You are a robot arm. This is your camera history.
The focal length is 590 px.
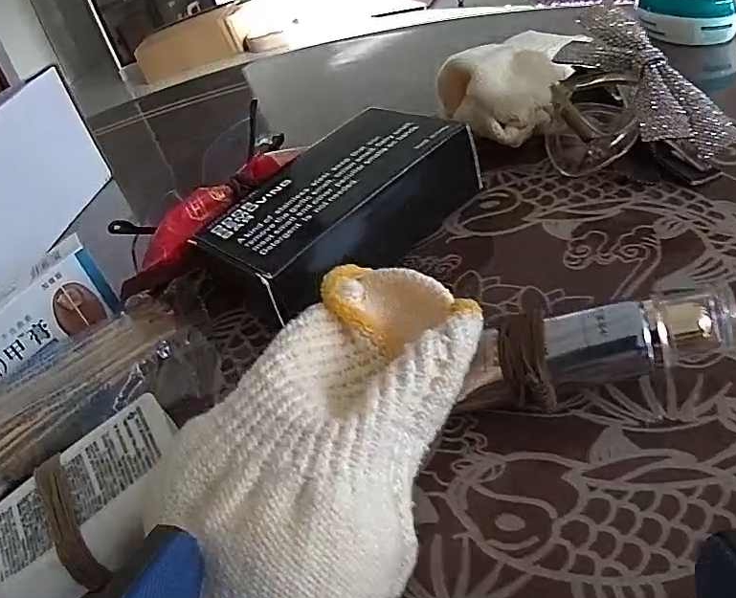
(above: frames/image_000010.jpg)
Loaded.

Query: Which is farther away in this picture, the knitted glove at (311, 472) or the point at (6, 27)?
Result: point at (6, 27)
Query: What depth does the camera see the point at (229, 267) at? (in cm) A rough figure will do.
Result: 20
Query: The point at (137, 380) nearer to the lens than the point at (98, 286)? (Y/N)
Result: Y
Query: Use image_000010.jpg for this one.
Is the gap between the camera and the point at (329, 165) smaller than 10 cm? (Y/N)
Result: N
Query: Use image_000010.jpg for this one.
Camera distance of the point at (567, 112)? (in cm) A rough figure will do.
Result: 22
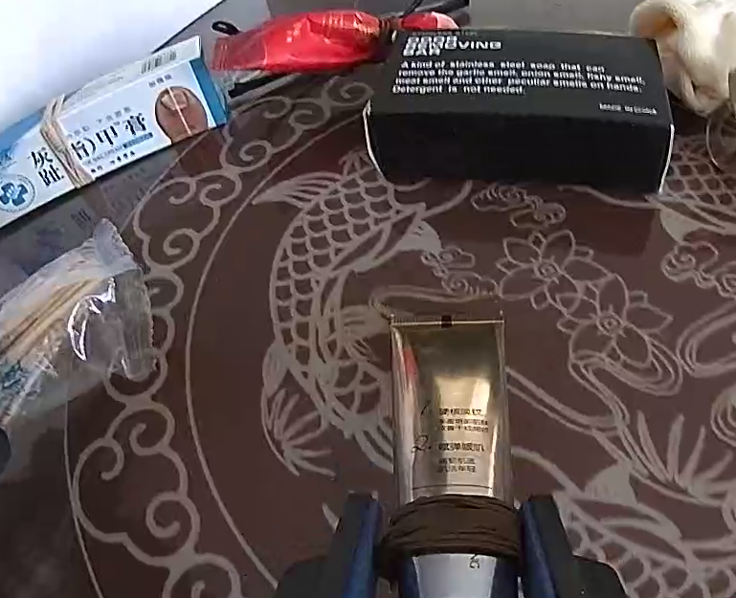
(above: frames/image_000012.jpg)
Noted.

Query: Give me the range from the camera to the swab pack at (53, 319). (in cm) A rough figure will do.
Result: 16
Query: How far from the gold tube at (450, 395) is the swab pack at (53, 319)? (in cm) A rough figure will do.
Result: 12
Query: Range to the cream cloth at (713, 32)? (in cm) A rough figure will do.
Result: 18
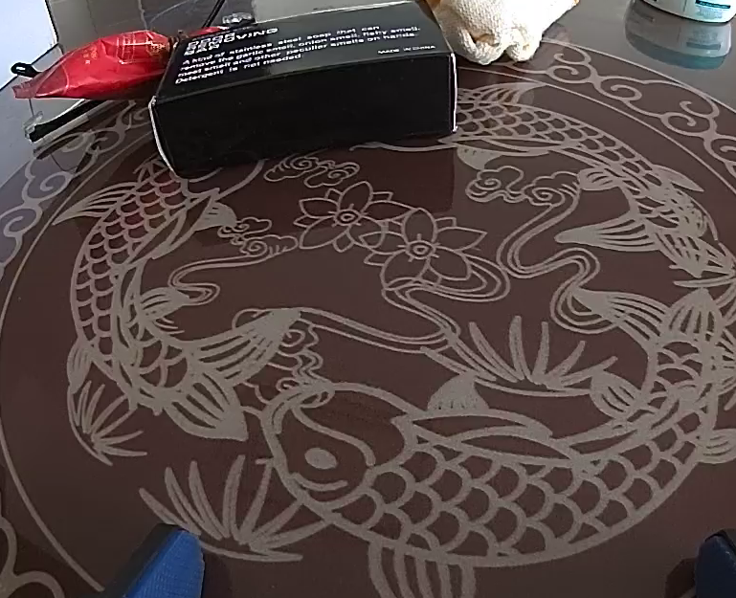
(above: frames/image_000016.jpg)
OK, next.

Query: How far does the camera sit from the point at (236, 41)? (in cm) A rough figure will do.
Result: 20
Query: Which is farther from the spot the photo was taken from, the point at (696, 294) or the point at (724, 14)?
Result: point at (724, 14)
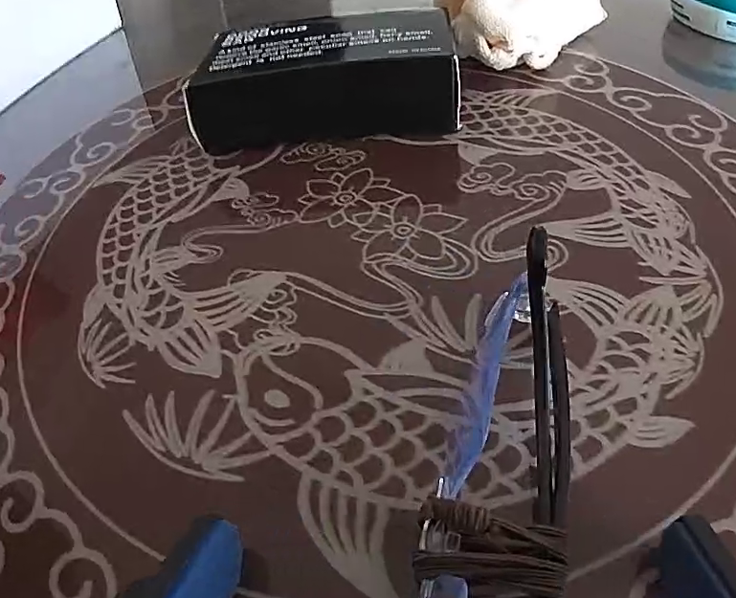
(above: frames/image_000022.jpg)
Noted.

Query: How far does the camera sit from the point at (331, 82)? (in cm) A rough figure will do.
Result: 21
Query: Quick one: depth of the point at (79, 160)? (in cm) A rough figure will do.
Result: 25
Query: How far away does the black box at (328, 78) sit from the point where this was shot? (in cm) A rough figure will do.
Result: 20
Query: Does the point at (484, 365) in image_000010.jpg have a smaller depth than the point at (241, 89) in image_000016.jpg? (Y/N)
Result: Y
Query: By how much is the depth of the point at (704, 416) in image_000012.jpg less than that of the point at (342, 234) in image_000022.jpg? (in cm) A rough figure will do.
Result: 4
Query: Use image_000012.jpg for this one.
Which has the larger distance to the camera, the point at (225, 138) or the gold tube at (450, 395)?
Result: point at (225, 138)
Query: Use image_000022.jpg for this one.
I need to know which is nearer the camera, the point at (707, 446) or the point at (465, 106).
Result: point at (707, 446)
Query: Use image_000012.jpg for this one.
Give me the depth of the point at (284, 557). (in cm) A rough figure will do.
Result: 15
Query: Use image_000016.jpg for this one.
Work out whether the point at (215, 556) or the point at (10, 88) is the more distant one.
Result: point at (10, 88)
